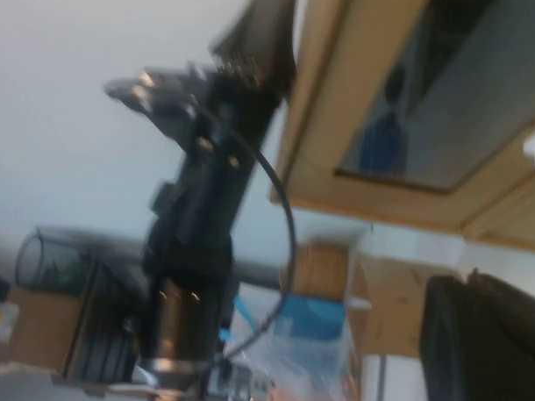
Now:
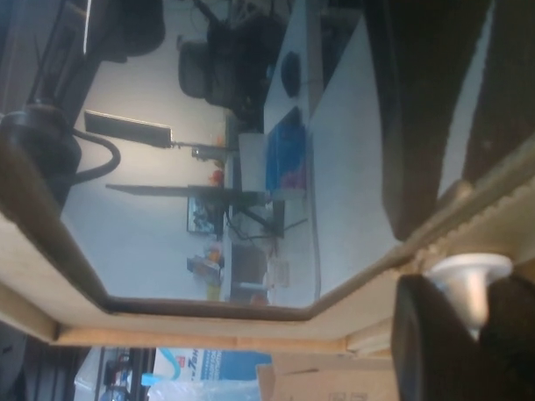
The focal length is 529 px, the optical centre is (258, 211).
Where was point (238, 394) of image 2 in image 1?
[308, 355]
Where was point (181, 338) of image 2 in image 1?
[351, 211]
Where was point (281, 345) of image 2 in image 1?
[415, 229]
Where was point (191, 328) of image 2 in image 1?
[365, 199]
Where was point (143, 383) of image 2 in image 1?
[221, 338]
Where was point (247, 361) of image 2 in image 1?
[315, 333]
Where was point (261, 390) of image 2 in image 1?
[351, 324]
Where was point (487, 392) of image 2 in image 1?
on the gripper
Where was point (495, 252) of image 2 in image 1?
out of view
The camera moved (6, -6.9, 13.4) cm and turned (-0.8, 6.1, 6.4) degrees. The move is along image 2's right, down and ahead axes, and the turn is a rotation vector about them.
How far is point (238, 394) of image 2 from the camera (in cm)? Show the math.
Match in image 1: (308, 355)
Lens distortion: small
With the camera's turn undone = (308, 355) rotated by (0.8, -6.1, -6.4) degrees = (267, 343)
Disparity in y = 343 − 394 = -51 px
Pixels from centre = 343 − 211 = 132 px
Depth = (focal length × move down − pixels from centre × move ahead) ÷ disparity = (529 × (-6.9) − 132 × 13.4) ÷ (-51) = (-3650.1 − 1768.8) ÷ (-51) = -5418.9 ÷ (-51) = 106.3 cm
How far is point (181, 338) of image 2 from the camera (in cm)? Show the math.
Match in image 1: (351, 211)
Lens distortion: small
With the camera's turn undone = (351, 211) rotated by (0.8, -6.1, -6.4) degrees = (293, 197)
Disparity in y = 197 − 338 = -141 px
Pixels from centre = 197 − 211 = -14 px
Depth = (focal length × move down − pixels from centre × move ahead) ÷ disparity = (529 × (-6.9) − (-14) × 13.4) ÷ (-141) = (-3650.1 − (-187.6)) ÷ (-141) = -3462.5 ÷ (-141) = 24.6 cm
